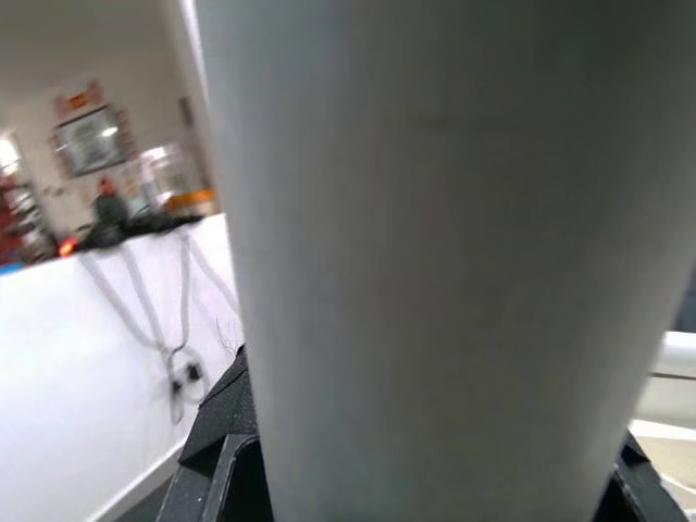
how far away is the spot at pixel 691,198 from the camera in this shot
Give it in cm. 4.4 cm
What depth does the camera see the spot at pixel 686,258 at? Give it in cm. 4.8 cm
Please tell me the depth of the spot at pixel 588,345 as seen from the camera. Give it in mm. 50 mm
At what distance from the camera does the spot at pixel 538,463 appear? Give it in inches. 2.2 in
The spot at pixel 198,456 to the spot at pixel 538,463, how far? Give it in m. 0.050 m
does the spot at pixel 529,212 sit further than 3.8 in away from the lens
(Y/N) N
